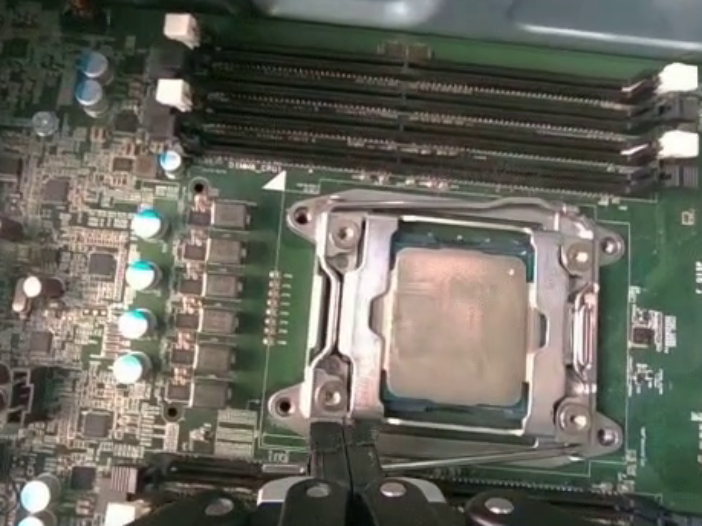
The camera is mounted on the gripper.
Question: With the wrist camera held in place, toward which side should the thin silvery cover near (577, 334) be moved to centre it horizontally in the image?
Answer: left

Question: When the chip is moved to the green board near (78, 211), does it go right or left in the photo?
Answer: left

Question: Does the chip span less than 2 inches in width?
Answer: yes

